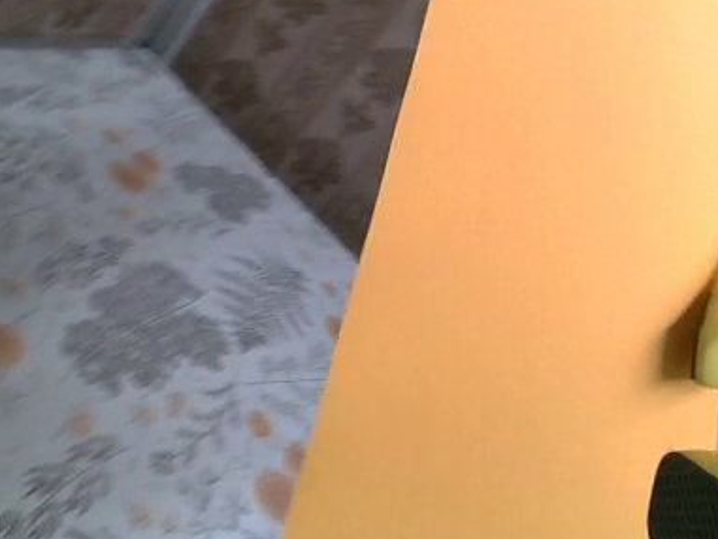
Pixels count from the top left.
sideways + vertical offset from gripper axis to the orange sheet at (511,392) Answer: Right by 4.5 centimetres, then down by 3.6 centimetres.
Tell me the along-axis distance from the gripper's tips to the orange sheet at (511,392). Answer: 6.3 centimetres.
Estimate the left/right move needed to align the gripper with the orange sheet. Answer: Right by 4.5 centimetres.
